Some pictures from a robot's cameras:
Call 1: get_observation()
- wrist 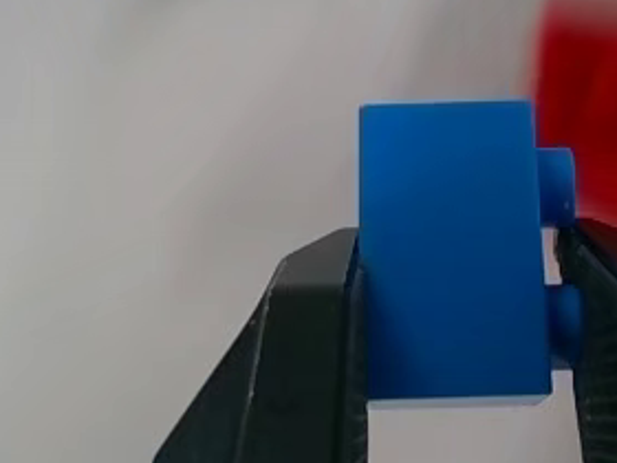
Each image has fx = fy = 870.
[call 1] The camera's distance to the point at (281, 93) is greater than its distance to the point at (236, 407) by 8.5 cm.
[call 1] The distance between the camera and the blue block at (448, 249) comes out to 8.9 cm.
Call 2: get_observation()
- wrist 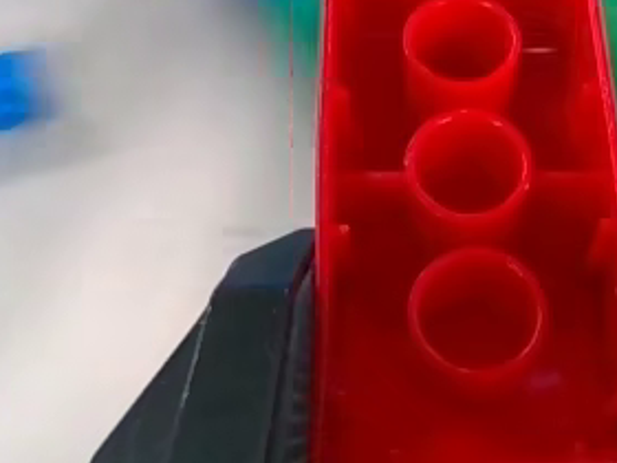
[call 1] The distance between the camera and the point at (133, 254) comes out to 14.7 cm.
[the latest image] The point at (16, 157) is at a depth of 21.3 cm.
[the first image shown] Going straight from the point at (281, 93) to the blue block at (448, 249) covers 7.3 cm.
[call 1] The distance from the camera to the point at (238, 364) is 7.3 cm.
